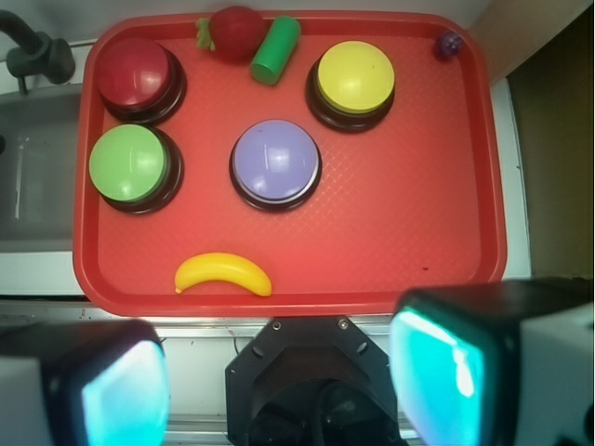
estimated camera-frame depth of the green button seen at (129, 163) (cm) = 26.2
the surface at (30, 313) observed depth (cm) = 29.3
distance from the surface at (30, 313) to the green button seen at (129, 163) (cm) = 19.3
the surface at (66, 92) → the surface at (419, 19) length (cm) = 37.8
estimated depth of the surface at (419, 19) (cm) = 29.5
